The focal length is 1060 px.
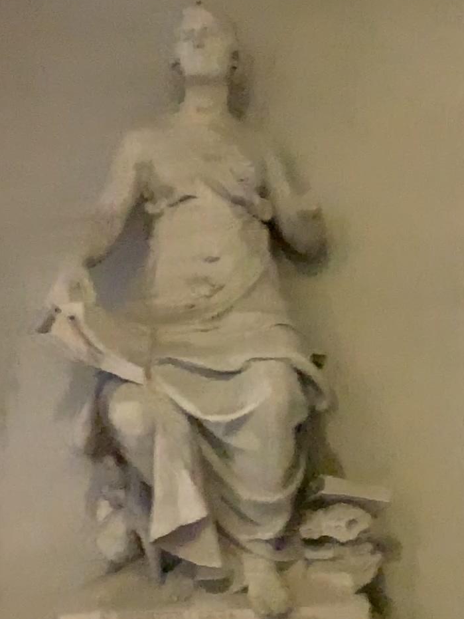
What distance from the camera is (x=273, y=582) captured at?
4914 millimetres

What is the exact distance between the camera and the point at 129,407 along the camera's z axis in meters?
4.80

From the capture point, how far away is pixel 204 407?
15.5 ft

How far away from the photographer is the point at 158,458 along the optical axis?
15.6 ft

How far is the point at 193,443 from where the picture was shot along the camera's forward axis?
4760 millimetres

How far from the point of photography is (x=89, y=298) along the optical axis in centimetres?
493
